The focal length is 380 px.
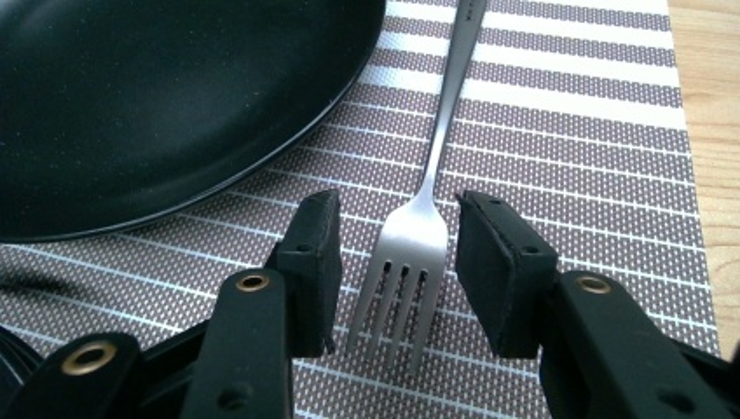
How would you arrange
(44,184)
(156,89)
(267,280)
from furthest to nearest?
1. (156,89)
2. (44,184)
3. (267,280)

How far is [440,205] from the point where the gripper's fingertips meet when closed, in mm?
30

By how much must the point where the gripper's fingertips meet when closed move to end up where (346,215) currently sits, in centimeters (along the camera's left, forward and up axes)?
(1.7, 2.3, 0.4)

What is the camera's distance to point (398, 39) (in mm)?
174

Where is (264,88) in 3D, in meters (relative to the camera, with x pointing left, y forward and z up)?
(0.042, 0.154, 0.049)

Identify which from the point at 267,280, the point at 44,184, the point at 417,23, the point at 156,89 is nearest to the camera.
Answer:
the point at 267,280

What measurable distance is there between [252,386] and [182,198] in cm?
8.1

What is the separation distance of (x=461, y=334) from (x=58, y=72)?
0.198 metres

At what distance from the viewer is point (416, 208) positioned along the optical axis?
13.3 cm

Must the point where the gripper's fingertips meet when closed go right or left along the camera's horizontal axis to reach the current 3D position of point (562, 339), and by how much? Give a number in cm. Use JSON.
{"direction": "right", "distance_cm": 2.6}

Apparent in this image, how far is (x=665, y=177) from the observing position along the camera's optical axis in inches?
5.39

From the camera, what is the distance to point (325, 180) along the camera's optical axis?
0.467ft

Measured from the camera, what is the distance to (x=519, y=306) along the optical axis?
75 mm

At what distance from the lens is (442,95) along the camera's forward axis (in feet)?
0.496

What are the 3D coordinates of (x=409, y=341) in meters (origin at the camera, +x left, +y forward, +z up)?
(-0.012, 0.117, -0.041)

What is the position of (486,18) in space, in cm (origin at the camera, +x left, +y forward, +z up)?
(-5.5, 17.8, 9.0)

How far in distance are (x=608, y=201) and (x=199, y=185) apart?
0.138 metres

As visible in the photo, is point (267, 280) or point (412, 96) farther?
point (412, 96)

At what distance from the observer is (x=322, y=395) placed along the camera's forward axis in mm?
111

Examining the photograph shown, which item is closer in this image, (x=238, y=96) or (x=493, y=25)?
(x=238, y=96)

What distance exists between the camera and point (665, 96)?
6.03 inches

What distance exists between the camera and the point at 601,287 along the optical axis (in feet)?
0.229

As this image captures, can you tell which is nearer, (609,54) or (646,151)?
(646,151)

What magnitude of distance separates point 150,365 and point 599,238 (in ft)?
0.435

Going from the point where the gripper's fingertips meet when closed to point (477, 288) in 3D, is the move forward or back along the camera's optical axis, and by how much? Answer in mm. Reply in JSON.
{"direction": "back", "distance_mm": 22}

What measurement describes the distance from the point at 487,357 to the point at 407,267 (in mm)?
36

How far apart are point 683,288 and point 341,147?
0.409 feet
